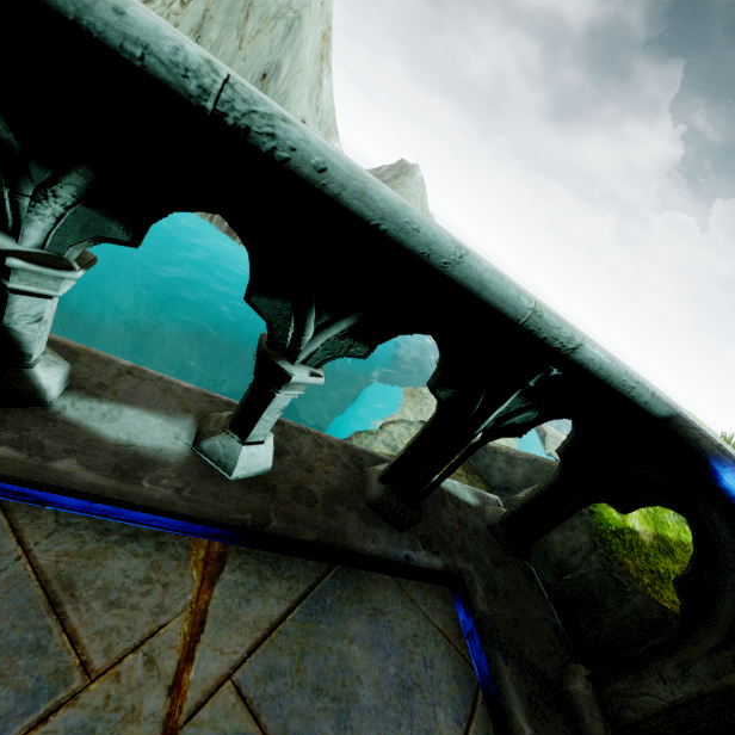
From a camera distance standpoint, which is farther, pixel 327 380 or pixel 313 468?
pixel 327 380

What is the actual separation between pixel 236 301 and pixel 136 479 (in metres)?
19.8

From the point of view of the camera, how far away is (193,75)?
0.88m

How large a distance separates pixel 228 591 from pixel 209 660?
22cm

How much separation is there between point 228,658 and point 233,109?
5.31 feet

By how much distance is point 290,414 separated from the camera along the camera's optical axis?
882 inches

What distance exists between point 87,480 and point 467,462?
6151mm

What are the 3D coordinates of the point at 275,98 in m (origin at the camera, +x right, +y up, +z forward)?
(-4.45, 12.93, 18.52)

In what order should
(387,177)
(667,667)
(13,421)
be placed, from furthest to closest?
(387,177)
(667,667)
(13,421)

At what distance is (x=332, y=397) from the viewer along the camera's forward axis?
2502cm

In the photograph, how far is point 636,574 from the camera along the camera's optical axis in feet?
7.15

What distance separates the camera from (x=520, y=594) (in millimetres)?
2160

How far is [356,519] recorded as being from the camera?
73.8 inches

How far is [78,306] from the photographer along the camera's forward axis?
50.7 ft

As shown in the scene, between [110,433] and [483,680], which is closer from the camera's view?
[110,433]

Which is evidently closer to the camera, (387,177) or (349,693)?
(349,693)

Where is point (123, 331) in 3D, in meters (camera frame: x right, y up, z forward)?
(-10.50, 1.55, 16.58)

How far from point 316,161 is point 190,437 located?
4.13 feet

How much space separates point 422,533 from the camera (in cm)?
207

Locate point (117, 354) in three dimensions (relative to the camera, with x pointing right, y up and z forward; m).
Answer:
(-10.92, 0.53, 16.83)

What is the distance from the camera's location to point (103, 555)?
1279mm

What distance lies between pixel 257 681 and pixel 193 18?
23630 mm

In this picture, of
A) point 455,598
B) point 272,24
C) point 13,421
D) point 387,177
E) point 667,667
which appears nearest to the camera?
point 13,421
